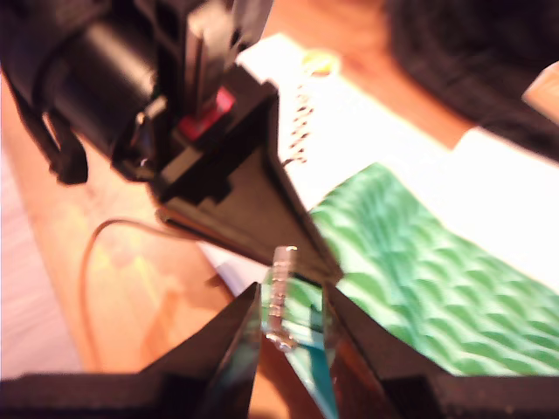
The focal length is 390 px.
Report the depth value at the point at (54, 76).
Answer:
Approx. 14.1cm.
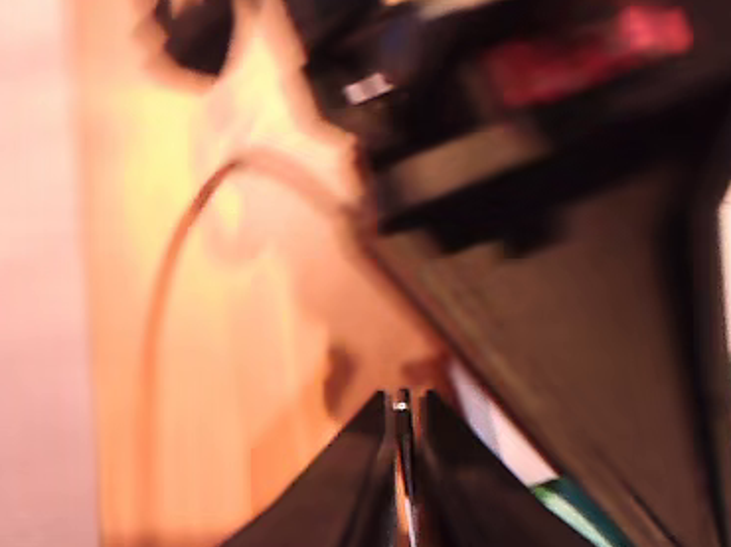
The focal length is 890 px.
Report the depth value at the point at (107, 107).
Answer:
Approx. 28.1cm.
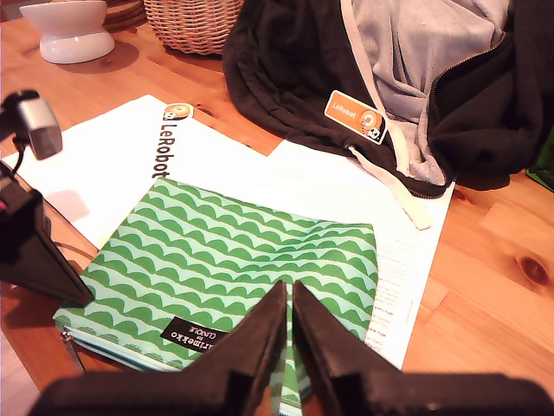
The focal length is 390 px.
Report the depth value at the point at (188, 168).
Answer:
Approx. 45.4cm.
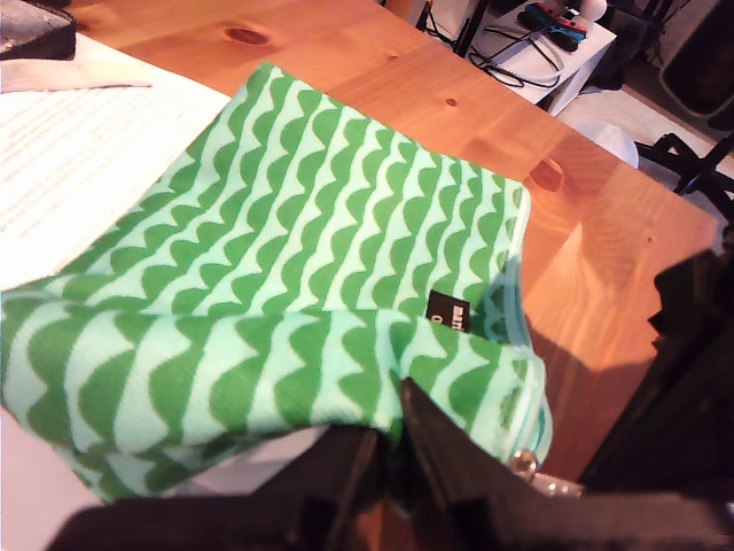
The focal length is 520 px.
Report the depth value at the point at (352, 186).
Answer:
Approx. 23.4cm.
